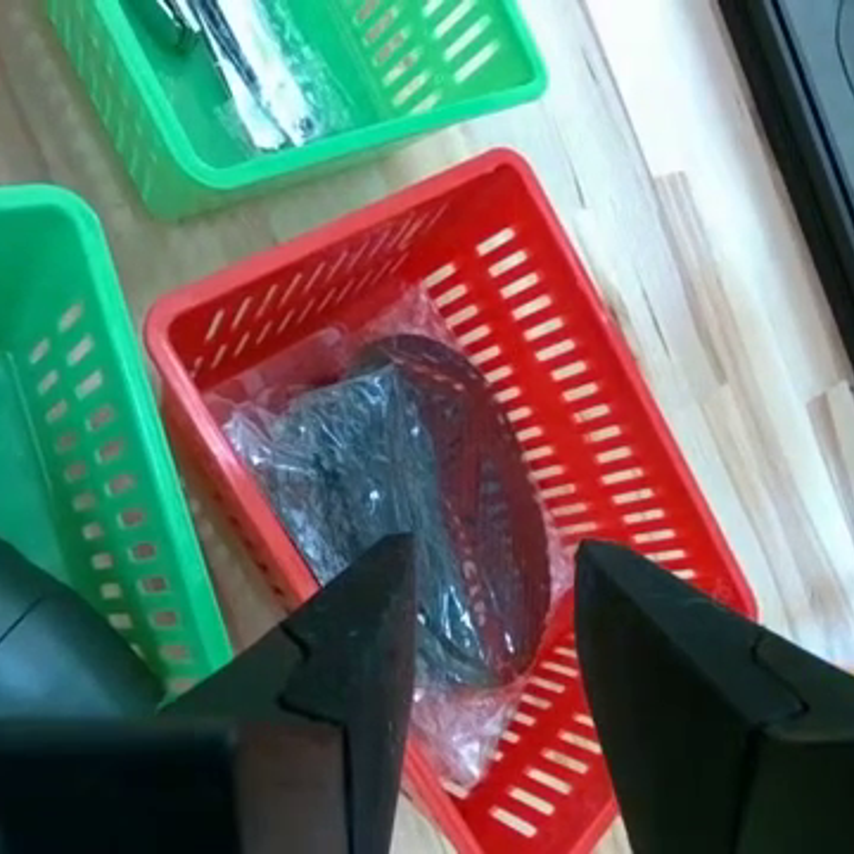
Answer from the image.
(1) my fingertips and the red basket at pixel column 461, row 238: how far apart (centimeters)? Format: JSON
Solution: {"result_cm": 13.2}
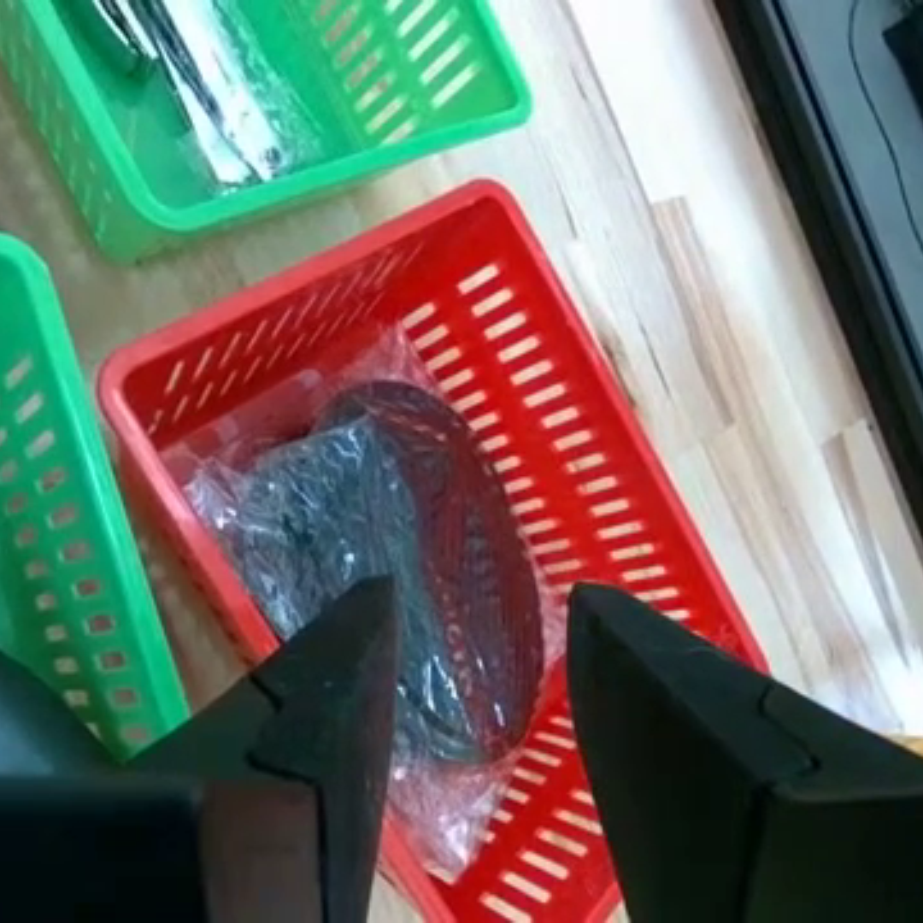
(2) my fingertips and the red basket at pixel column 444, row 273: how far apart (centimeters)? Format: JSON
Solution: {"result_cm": 12.9}
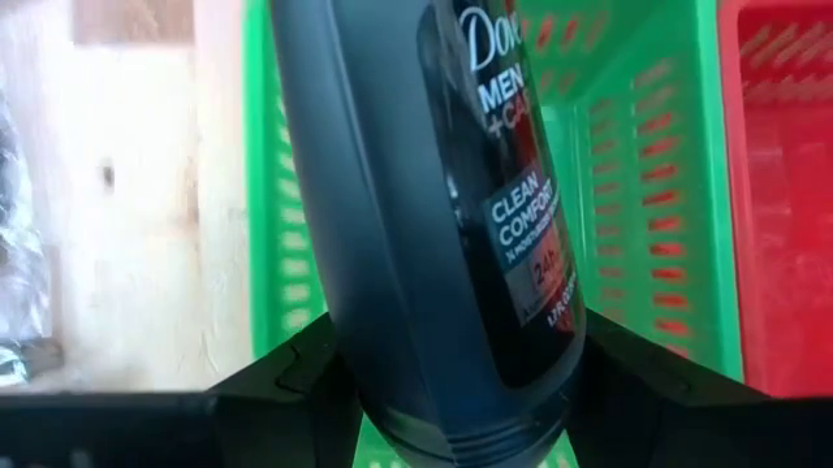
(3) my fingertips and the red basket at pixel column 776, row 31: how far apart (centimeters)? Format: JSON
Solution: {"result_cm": 11.3}
